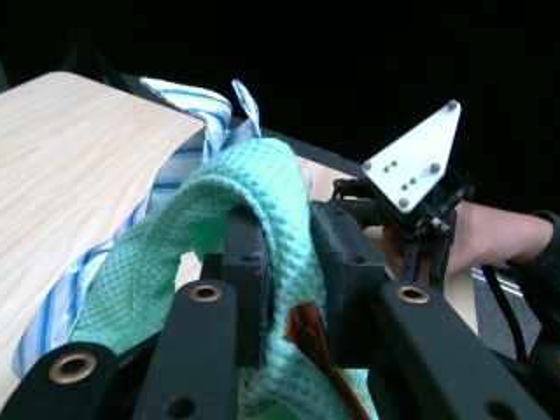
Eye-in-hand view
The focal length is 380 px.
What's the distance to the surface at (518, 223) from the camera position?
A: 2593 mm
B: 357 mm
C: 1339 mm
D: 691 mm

B

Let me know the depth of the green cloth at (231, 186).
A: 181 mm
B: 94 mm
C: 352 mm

B

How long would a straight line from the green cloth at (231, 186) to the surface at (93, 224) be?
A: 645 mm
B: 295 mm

B

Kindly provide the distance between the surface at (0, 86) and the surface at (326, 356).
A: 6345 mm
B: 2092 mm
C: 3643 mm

B

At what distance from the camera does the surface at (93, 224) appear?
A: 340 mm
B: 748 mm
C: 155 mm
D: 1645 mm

A

